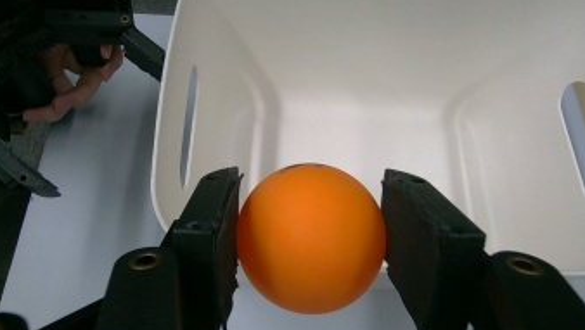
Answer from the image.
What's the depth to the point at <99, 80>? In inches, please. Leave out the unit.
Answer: 10.8
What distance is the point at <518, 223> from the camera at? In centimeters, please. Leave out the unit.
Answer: 29.8
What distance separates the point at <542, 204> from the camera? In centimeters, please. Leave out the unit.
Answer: 27.7
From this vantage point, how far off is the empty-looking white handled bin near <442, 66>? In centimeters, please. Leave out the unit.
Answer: 31.6
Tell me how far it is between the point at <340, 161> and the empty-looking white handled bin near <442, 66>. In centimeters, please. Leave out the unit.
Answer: 11.4
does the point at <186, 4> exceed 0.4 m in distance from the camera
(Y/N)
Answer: N.
